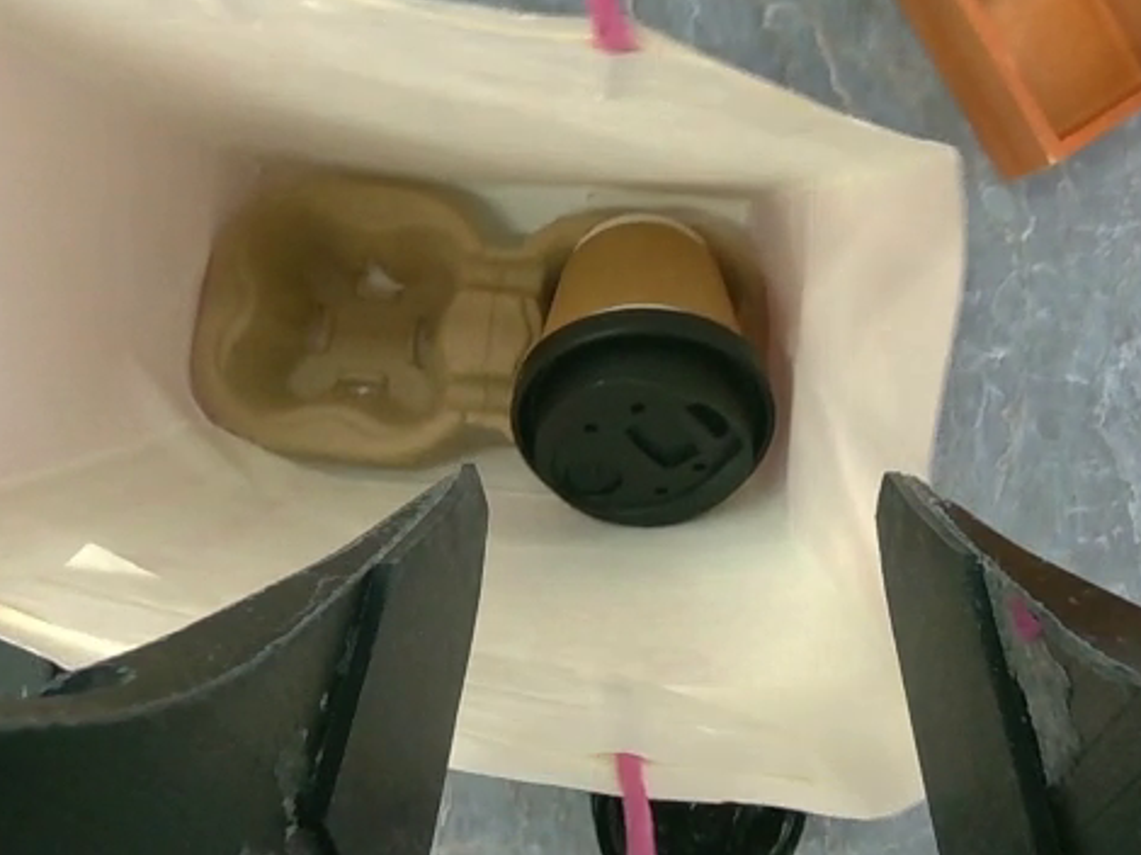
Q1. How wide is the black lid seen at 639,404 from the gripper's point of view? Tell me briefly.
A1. 84 millimetres wide.

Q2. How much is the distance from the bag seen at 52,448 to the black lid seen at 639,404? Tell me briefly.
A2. ~159 millimetres

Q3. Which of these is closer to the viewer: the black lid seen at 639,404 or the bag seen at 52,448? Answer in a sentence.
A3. Pretty sure it's the bag.

